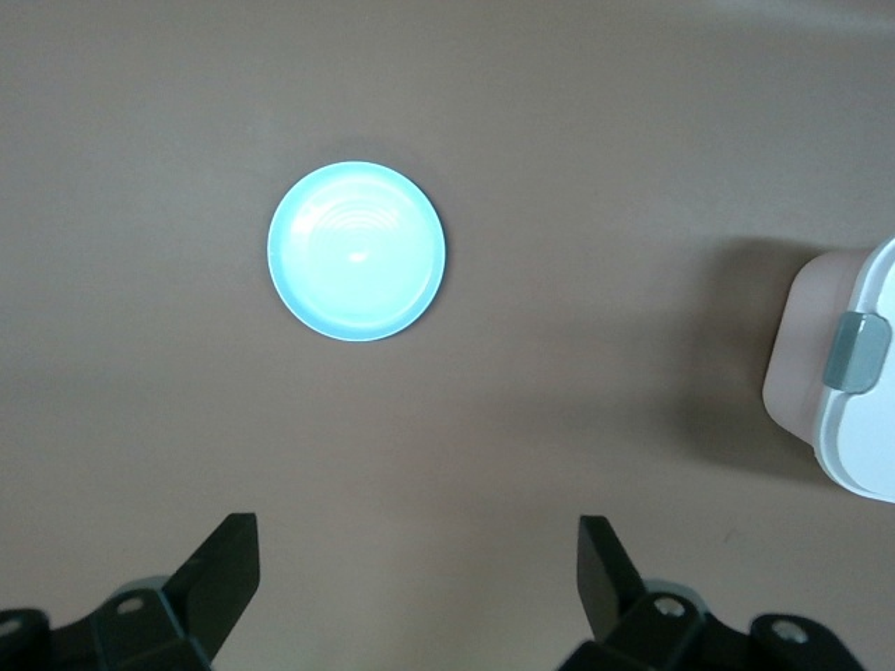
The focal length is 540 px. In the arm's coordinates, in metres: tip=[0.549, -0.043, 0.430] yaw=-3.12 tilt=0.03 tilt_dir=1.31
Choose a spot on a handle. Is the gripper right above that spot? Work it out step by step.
Handle: at (856, 380)
Spot straight below the gripper: (445, 353)
Offset right in the picture ~ 0.337 m
Offset up in the picture ~ -0.009 m
Picture right, in the arm's axes = (cos(yaw), sin(yaw)) = (cos(-3.12), sin(-3.12)) = (-1.000, -0.022)
Picture up, in the arm's axes = (-sin(yaw), cos(yaw)) = (0.022, -1.000)
Move = offset right * picture right + offset up * picture up = 0.337 * (-1.000, -0.022) + (-0.009) * (0.022, -1.000) = (-0.337, 0.002) m
Goal = tip + move = (0.549, -0.043) + (-0.337, 0.002) = (0.212, -0.041) m
Length of the move = sqrt((-0.337)**2 + 0.002**2) = 0.337 m
Lined up (within 0.02 m)? 0.337 >= 0.02, so no
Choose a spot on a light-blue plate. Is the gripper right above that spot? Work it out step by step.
Light-blue plate: at (355, 252)
Spot straight below the gripper: (445, 353)
Offset right in the picture ~ -0.092 m
Offset up in the picture ~ 0.111 m
Picture right, in the arm's axes = (cos(yaw), sin(yaw)) = (cos(-3.12), sin(-3.12)) = (-1.000, -0.022)
Picture up, in the arm's axes = (-sin(yaw), cos(yaw)) = (0.022, -1.000)
Move = offset right * picture right + offset up * picture up = -0.092 * (-1.000, -0.022) + 0.111 * (0.022, -1.000) = (0.094, -0.109) m
Goal = tip + move = (0.549, -0.043) + (0.094, -0.109) = (0.643, -0.152) m
Length of the move = sqrt(0.094**2 + (-0.109)**2) = 0.144 m
Lined up (within 0.02 m)? 0.144 >= 0.02, so no
